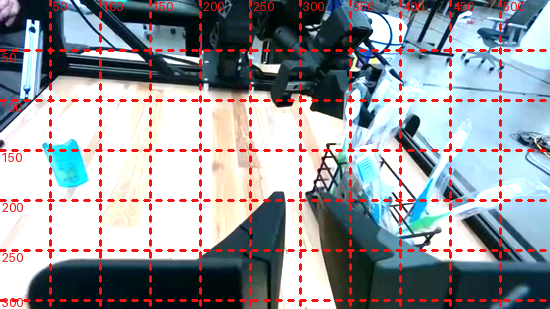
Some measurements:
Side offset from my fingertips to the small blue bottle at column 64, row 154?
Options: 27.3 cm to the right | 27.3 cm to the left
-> 27.3 cm to the left
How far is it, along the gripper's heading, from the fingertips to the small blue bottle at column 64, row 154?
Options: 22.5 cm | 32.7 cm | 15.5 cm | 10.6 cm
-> 22.5 cm
